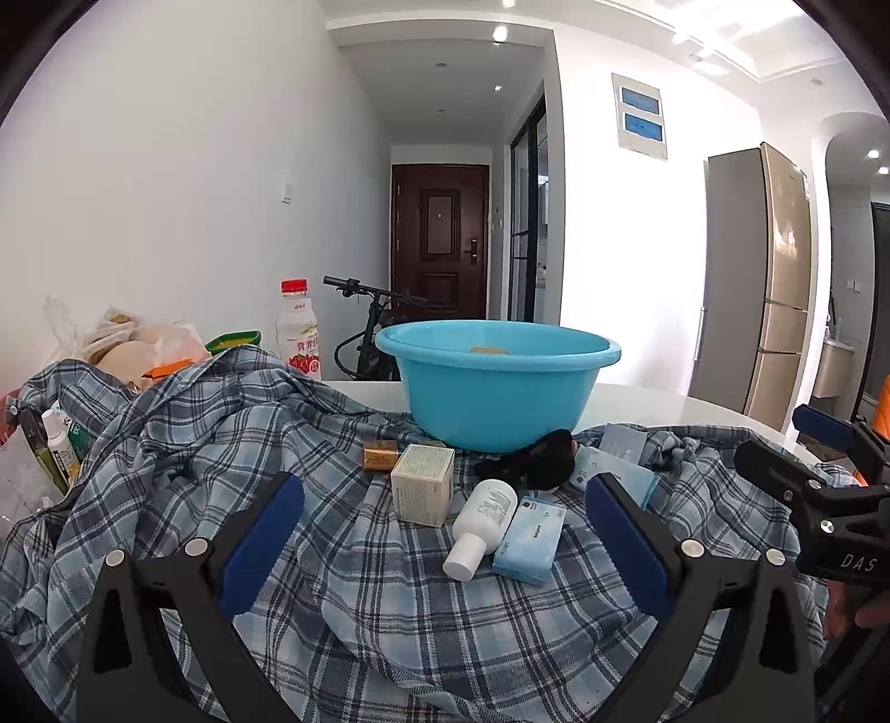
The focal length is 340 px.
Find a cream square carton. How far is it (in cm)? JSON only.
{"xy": [421, 491], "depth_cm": 25.8}
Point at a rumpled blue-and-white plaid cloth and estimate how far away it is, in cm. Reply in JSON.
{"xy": [362, 584], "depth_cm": 20.4}
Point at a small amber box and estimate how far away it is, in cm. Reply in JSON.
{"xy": [380, 455], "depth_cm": 31.5}
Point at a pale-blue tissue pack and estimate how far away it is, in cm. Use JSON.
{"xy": [530, 540], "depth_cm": 22.6}
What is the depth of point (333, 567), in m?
0.215
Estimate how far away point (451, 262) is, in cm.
408.9
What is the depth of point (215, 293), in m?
0.827
